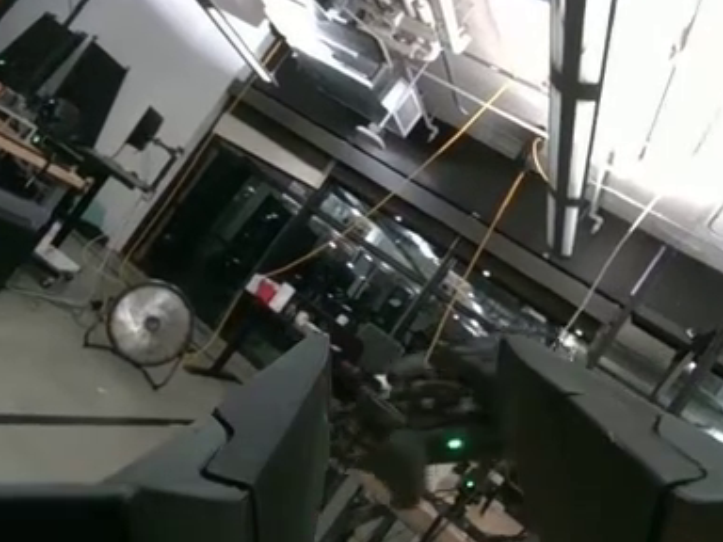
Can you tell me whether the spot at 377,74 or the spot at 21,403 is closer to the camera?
The spot at 21,403.
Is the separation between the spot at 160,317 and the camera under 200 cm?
No.
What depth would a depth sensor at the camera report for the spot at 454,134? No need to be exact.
556 cm.
